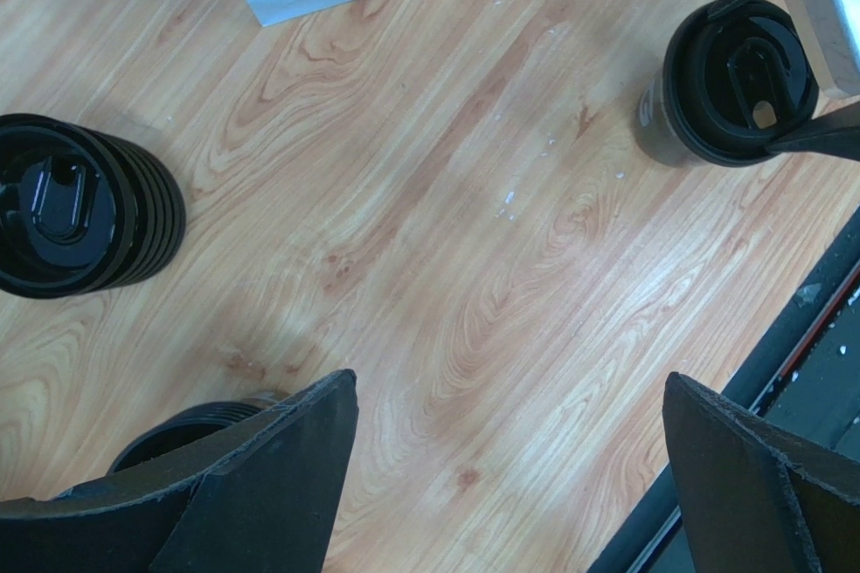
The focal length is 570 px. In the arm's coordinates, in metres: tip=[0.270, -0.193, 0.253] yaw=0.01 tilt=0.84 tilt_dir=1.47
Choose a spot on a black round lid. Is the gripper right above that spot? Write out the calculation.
Black round lid: at (39, 216)
Where the gripper would land: (469, 327)
Gap right in the image ≈ -0.229 m
Gap up in the image ≈ 0.062 m
Image right, in the arm's axes = (cos(yaw), sin(yaw)) = (cos(0.01), sin(0.01)) = (1.000, 0.010)
Image up, in the arm's axes = (-sin(yaw), cos(yaw)) = (-0.010, 1.000)
Move = gap right × image right + gap up × image up = -0.229 × (1.000, 0.010) + 0.062 × (-0.010, 1.000) = (-0.230, 0.060) m
New position = tip + move = (0.270, -0.193) + (-0.230, 0.060) = (0.040, -0.133) m
Distance to move = √((-0.230)² + 0.060²) = 0.238 m
Lined up (within 0.02 m)? 0.238 ≥ 0.02, so no
